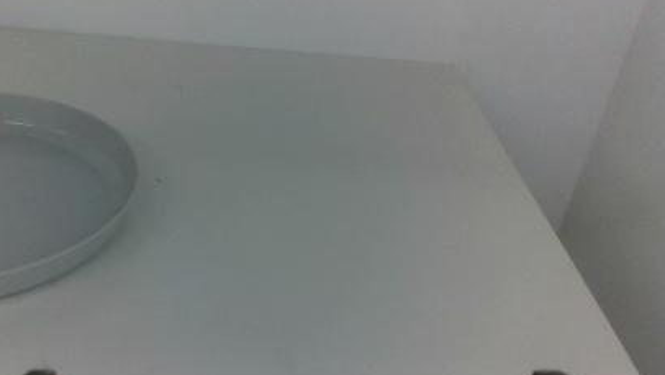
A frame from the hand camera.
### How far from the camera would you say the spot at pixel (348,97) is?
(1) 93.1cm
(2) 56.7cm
(2)

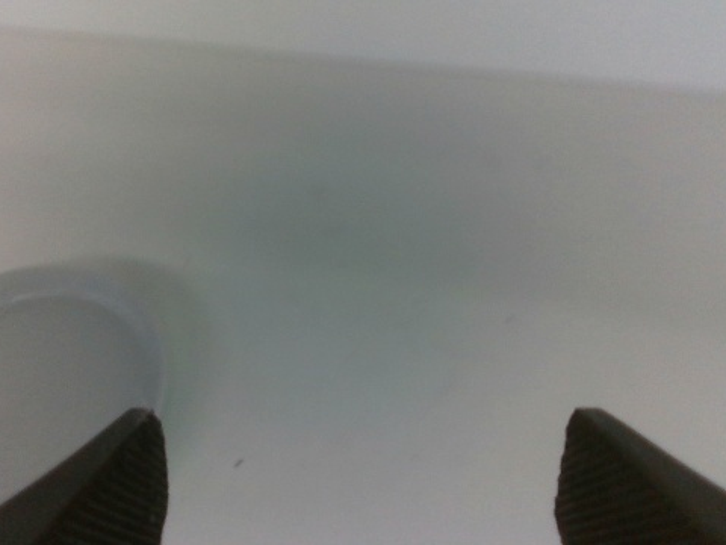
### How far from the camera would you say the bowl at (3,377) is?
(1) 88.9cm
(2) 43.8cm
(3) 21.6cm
(2)

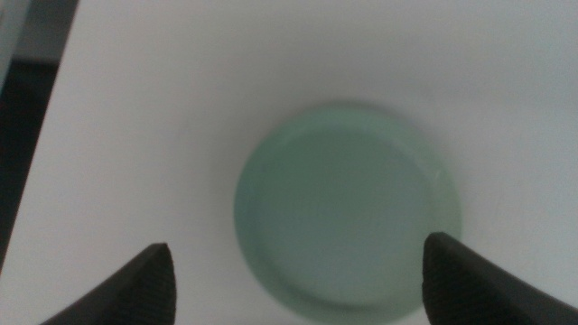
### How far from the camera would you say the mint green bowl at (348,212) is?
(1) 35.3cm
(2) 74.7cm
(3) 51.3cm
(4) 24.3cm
(1)

